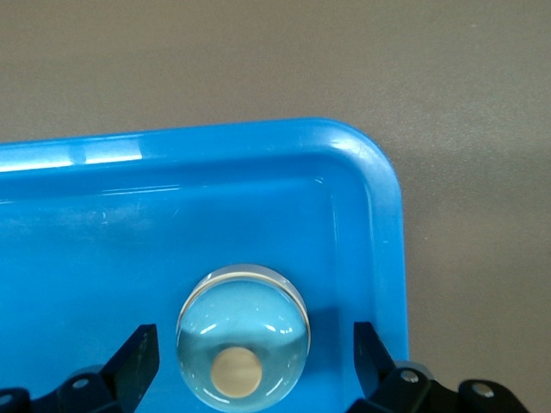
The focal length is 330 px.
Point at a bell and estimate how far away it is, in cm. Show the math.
Location: (243, 336)
Endpoints: (176, 338), (310, 338)
Apparent span = 310 − 176 = 134 px
Real span ≈ 5.9 cm
Depth = focal length × real span ÷ apparent span = 330 × 5.9 ÷ 134 = 14.5 cm
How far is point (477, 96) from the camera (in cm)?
16.2
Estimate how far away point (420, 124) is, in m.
0.164
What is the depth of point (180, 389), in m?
0.174
